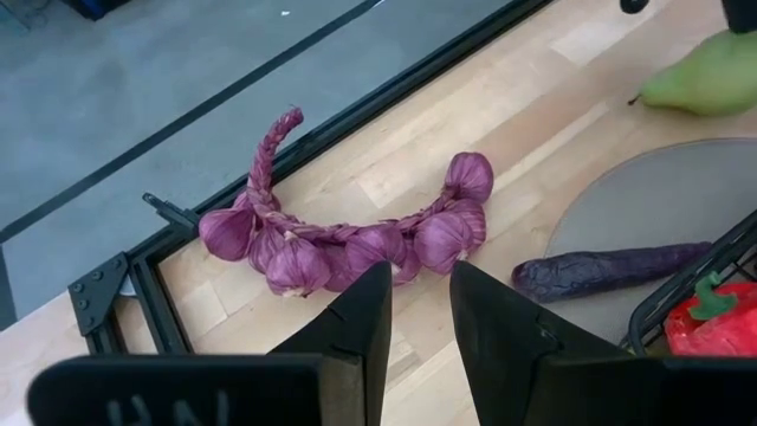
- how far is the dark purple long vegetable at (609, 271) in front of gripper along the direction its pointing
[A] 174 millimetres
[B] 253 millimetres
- A
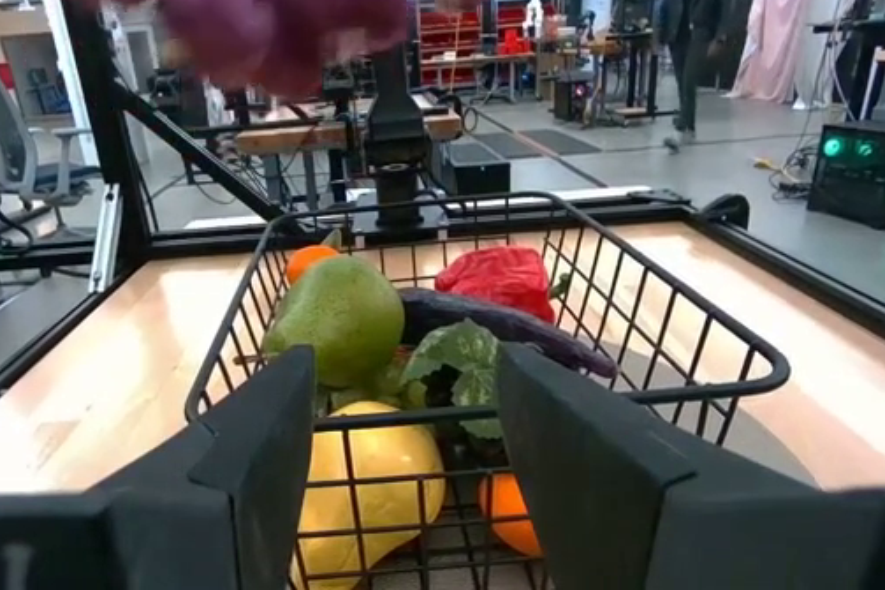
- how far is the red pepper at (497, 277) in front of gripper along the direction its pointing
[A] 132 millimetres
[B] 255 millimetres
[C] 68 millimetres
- B
